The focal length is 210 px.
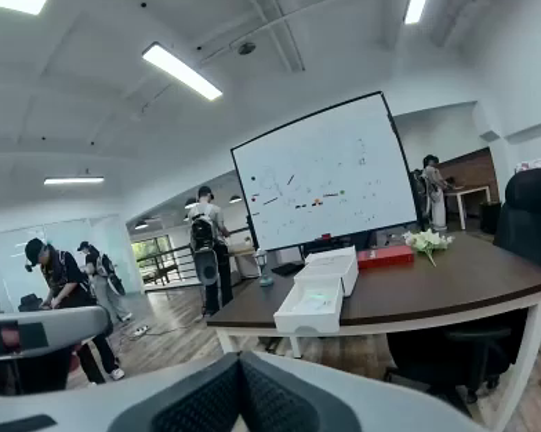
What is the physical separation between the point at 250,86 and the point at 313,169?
301.2 cm

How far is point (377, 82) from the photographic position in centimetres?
305.8

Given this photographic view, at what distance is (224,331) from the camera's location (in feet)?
2.322

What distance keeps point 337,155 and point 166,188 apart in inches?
155.28

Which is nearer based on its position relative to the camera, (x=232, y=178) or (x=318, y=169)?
(x=318, y=169)

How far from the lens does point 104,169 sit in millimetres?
4168

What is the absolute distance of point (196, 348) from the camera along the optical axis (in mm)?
1745

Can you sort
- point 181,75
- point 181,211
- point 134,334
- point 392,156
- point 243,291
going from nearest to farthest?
point 243,291 → point 392,156 → point 181,75 → point 134,334 → point 181,211

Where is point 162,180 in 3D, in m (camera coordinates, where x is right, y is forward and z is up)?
(-2.383, 4.289, 0.866)

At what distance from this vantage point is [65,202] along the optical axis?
330.1 centimetres

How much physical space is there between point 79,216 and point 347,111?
17.336 ft

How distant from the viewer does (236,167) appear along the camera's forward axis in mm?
1707

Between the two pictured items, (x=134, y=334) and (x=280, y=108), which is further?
(x=280, y=108)

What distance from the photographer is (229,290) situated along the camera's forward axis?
266.6cm

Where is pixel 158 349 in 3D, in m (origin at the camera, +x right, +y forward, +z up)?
(-1.228, 1.795, -1.476)

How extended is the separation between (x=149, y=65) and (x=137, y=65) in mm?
189

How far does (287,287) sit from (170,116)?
4354 millimetres

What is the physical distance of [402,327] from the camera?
0.493 m

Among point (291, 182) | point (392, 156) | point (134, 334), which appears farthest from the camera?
point (134, 334)

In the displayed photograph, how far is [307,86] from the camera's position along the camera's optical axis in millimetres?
3380

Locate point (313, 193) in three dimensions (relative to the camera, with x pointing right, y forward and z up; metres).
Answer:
(0.311, 1.515, 0.160)

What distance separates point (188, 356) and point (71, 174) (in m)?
4.844

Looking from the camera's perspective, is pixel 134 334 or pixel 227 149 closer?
pixel 134 334
